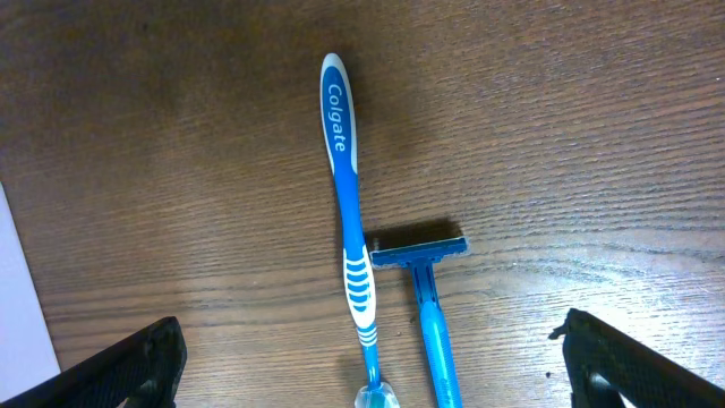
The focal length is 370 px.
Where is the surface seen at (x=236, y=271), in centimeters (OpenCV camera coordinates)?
(-6.1, 3.4, 18.3)

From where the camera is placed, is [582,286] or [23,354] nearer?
[582,286]

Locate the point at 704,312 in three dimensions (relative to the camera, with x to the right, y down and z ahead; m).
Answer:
(0.145, 0.046, 0.153)

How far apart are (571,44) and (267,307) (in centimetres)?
17.5

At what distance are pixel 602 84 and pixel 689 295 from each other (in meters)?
0.10

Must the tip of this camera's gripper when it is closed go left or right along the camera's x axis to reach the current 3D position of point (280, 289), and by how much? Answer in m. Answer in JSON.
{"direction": "left", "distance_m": 0.039}

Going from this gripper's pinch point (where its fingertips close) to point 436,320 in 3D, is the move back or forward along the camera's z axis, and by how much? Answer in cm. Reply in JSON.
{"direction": "forward", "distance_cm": 6.0}

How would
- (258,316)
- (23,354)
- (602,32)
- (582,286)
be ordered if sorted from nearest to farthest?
1. (602,32)
2. (582,286)
3. (258,316)
4. (23,354)

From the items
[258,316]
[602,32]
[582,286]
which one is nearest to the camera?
[602,32]

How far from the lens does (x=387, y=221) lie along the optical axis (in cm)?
16.5

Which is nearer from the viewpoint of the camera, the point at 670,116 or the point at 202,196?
the point at 670,116

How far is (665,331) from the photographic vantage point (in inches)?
6.20

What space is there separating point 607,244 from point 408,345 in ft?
0.32

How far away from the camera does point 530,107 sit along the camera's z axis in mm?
145

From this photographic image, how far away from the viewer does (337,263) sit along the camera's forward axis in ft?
0.57

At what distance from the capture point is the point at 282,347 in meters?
0.19

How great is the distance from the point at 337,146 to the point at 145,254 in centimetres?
12.0

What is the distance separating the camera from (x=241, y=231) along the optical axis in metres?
0.18

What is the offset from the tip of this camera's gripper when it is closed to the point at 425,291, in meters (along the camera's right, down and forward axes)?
(0.028, 0.003, 0.059)

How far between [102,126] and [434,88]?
156mm

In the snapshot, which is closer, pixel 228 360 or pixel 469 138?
pixel 469 138

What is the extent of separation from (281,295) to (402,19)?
0.14 metres

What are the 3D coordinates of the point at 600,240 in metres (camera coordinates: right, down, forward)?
(0.101, 0.016, 0.153)

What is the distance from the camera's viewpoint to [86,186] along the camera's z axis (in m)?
0.18

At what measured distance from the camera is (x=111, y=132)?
175mm

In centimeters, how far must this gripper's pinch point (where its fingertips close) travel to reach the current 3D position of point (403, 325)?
8.7

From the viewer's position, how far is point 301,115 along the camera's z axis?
15.9cm
